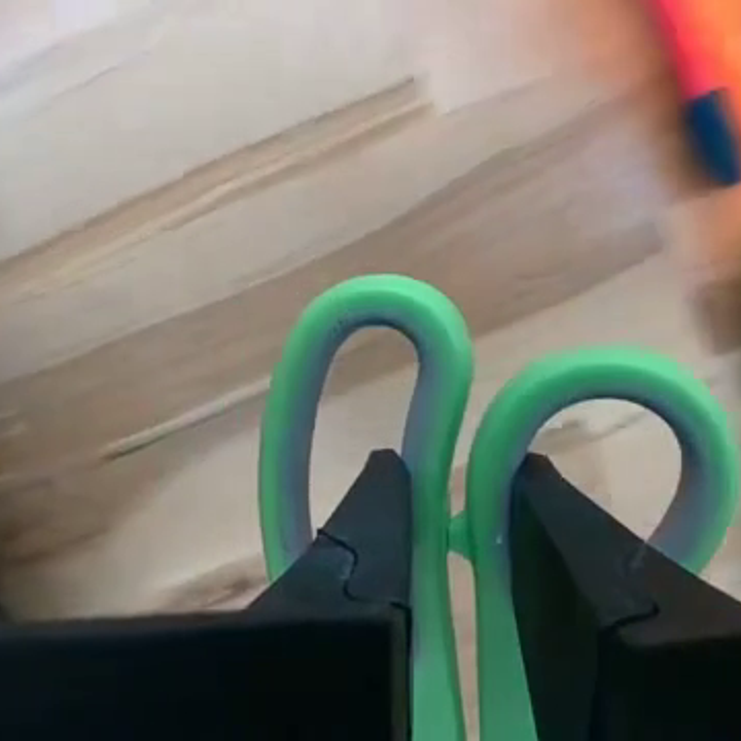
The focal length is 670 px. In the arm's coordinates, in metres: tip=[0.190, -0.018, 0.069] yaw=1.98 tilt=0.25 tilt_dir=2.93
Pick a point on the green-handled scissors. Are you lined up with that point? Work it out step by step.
Green-handled scissors: pixel (534, 392)
Going straight down, the gripper lands at: (480, 492)
Error right in the image ≈ 0.005 m
Error up in the image ≈ 0.019 m
Image right, in the arm's axes = (cos(yaw), sin(yaw)) = (cos(1.98), sin(1.98)) = (-0.398, 0.917)
Image up, in the arm's axes = (-sin(yaw), cos(yaw)) = (-0.917, -0.398)
Move = error right × image right + error up × image up = 0.005 × (-0.398, 0.917) + 0.019 × (-0.917, -0.398) = (-0.019, -0.003) m
Target = tip + move = (0.190, -0.018) + (-0.019, -0.003) = (0.171, -0.021) m
Length of the move = √((-0.019)² + (-0.003)²) = 0.019 m
Lined up (within 0.02 m)? 0.019 < 0.02, so yes
